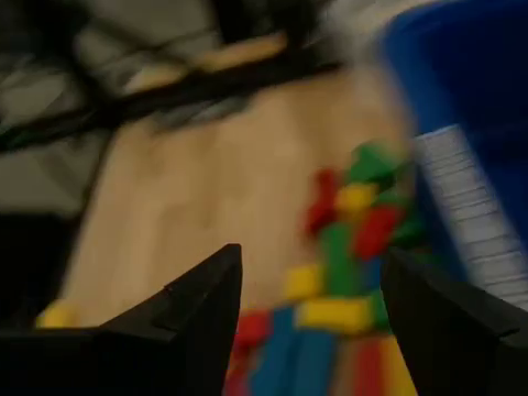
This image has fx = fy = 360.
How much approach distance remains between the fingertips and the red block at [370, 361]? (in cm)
~14.0cm
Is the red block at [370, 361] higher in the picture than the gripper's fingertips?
No
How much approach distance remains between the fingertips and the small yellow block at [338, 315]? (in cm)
~17.4cm
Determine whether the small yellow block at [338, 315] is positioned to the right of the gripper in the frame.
Yes
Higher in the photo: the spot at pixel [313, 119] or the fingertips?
The spot at pixel [313, 119]
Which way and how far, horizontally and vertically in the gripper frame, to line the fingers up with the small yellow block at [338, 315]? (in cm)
4.7cm right; 15.9cm down
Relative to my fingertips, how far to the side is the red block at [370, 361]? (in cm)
7.0cm right
